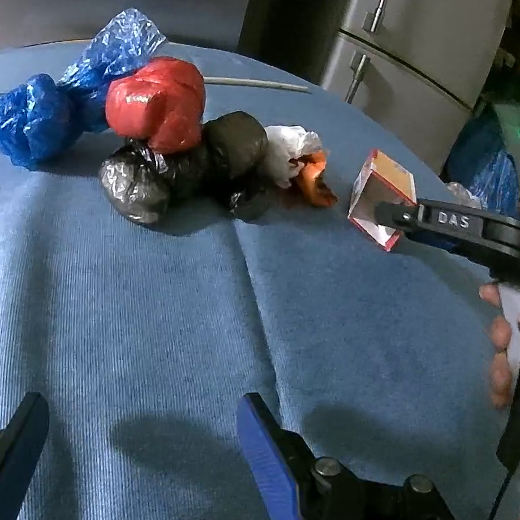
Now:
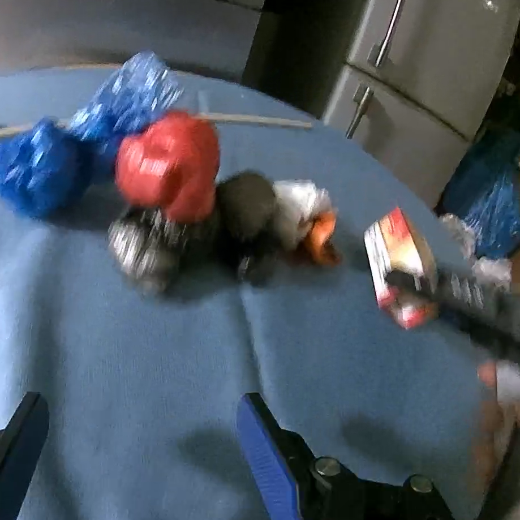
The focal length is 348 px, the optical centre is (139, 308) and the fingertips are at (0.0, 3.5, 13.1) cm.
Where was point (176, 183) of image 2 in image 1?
[161, 112]
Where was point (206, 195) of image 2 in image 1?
[191, 126]
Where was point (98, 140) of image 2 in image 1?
[88, 90]
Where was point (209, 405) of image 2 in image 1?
[206, 336]
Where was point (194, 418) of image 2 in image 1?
[191, 359]
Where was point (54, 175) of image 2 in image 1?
[46, 122]
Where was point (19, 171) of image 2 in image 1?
[14, 119]
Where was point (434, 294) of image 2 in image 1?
[421, 222]
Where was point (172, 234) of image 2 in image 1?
[161, 166]
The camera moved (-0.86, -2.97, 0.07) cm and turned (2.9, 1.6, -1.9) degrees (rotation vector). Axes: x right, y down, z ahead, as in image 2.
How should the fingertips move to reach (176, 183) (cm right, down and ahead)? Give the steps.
Same point in image 1: (161, 112)
Lens distortion: too large to triangulate
Estimated depth ≈ 16.1 cm
Right of the camera ≈ 1.8 cm
Down from the camera ≈ -6.0 cm
From the fingertips = (right, down, depth) - fingertips = (1.8, -6.0, 16.1) - (0.0, 3.5, 13.1) = (1.8, -9.5, 3.0) cm
Between the fingers? no
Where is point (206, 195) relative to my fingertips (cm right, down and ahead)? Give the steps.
Same point in image 1: (191, 126)
Lens distortion: too large to triangulate
Estimated depth ≈ 16.9 cm
Right of the camera ≈ 3.4 cm
Down from the camera ≈ -5.8 cm
From the fingertips = (right, down, depth) - fingertips = (3.4, -5.8, 16.9) - (0.0, 3.5, 13.1) = (3.4, -9.3, 3.8) cm
Between the fingers? no
